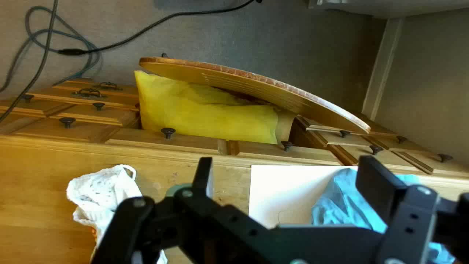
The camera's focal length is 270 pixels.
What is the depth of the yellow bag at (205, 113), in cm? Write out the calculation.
Physical span ≈ 36.6 cm
Opposite edges: (139, 99), (275, 128)
Span in the image = √((275 − 139)² + (128 − 99)²) = 139 px
Distance from the camera = focal length × physical span / span in the image = 270 × 36.6 / 139 = 71.1 cm
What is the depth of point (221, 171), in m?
0.52
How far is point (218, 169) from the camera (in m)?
0.51
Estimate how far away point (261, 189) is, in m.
0.53
